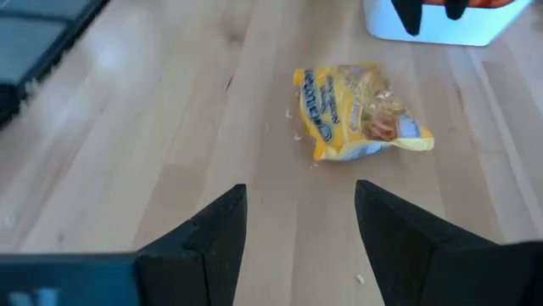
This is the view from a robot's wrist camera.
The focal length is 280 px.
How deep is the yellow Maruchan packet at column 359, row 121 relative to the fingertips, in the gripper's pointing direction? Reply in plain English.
6.3 inches from the fingertips.

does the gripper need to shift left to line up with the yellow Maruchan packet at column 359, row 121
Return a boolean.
False

